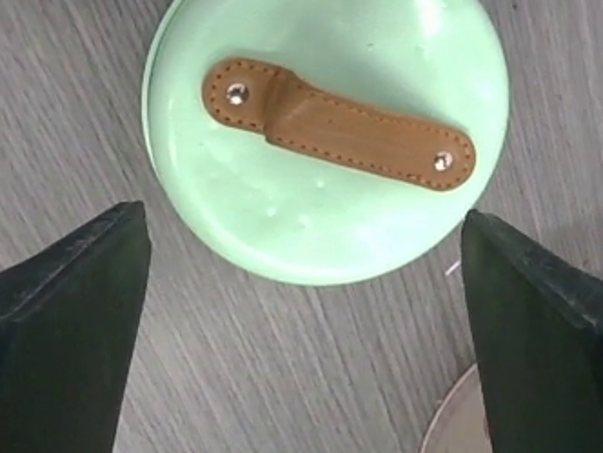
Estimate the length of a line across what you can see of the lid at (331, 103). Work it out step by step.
True span ≈ 10.4 cm
Opposite edges: (144, 103), (507, 103)
Apparent span = 507 − 144 = 363 px
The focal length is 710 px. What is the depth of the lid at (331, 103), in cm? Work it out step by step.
Distance = focal length × true span / apparent span = 710 × 10.4 / 363 = 20.3 cm
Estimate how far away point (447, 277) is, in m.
0.251
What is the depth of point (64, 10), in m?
0.199
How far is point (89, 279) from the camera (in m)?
0.109
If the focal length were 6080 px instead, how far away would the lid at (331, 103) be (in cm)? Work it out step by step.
Distance = focal length × true span / apparent span = 6080 × 10.4 / 363 = 174.2 cm
